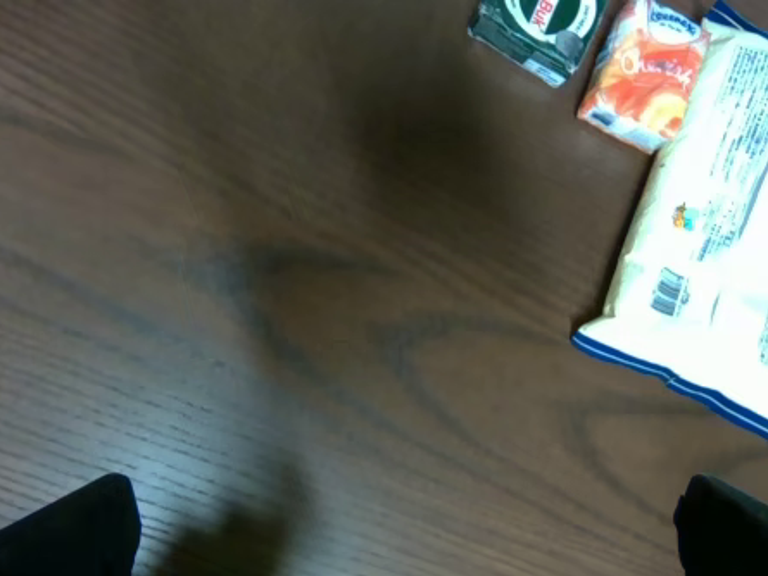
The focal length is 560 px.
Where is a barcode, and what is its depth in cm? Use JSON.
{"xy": [668, 292], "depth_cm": 29.5}
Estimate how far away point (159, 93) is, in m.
0.267
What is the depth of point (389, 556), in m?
0.281
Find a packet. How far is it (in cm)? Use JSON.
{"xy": [653, 52], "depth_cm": 30.1}
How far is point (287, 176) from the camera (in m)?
0.279
